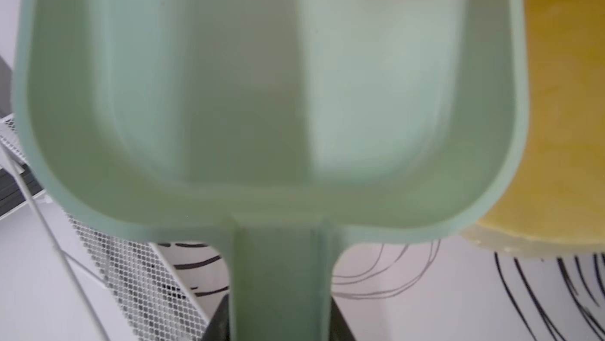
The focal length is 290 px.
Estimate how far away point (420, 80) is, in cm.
10.5
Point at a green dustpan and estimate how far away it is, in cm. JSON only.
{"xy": [274, 109], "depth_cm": 10.9}
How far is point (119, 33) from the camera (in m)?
0.10
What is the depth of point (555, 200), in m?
0.09
